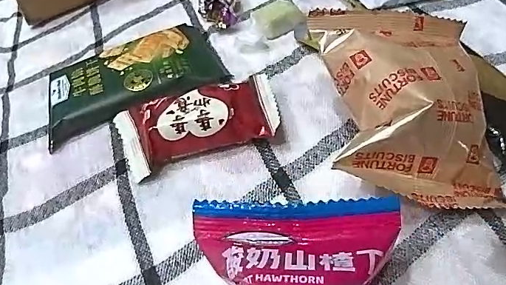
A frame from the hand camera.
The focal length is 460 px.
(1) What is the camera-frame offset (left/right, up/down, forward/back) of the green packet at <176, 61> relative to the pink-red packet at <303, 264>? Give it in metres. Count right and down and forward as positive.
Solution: [-0.058, -0.077, +0.091]
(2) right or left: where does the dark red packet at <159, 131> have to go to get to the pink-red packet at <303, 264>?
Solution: right
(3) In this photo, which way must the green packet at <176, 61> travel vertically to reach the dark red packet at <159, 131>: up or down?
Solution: down
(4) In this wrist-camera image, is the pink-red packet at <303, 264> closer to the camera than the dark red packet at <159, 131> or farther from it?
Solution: closer
